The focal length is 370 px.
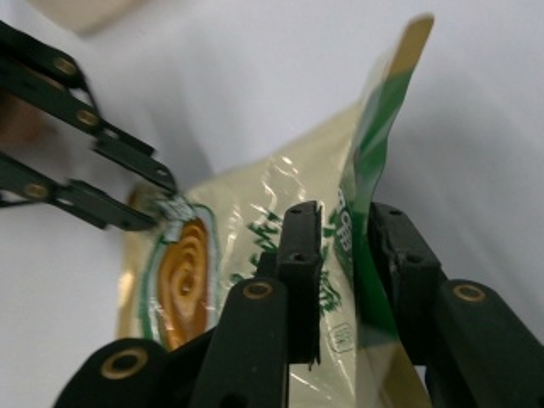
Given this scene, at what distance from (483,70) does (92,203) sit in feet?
0.59

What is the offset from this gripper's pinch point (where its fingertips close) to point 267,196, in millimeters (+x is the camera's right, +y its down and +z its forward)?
(-21, -10, 51)

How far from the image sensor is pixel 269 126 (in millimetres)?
192

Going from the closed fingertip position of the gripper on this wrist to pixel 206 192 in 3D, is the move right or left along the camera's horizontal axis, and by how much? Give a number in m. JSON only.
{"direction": "left", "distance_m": 0.048}

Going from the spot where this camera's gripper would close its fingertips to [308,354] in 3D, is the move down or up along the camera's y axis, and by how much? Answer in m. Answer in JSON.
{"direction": "down", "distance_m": 0.024}

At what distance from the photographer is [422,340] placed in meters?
0.07

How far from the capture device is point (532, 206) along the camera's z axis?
0.13 meters

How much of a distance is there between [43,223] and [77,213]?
0.265 ft

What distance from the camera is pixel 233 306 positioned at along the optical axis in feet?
0.21

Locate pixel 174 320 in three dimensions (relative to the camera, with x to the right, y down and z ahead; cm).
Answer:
(-3.9, 4.7, 15.4)

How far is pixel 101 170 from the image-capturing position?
229 mm

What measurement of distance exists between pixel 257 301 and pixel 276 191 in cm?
10.0

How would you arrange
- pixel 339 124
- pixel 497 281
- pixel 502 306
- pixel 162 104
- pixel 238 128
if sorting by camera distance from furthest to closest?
pixel 162 104
pixel 238 128
pixel 339 124
pixel 497 281
pixel 502 306

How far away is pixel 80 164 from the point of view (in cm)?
23.8

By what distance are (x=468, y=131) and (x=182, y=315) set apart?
0.462 feet

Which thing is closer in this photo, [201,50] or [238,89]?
[238,89]

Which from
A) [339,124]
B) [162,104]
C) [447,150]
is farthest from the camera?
[162,104]

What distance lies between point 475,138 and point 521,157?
19 mm

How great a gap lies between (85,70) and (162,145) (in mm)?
107

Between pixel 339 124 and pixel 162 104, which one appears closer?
pixel 339 124

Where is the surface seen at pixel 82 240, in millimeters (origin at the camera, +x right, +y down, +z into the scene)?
(-104, 20, 214)

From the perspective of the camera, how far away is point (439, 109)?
158 millimetres

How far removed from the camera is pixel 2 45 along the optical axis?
0.16 meters

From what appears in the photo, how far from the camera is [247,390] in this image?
1.88 inches

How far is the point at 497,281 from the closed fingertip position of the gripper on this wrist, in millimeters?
68

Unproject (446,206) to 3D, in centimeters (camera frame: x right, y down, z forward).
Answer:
(7.0, 0.1, 14.3)

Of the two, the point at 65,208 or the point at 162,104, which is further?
the point at 162,104
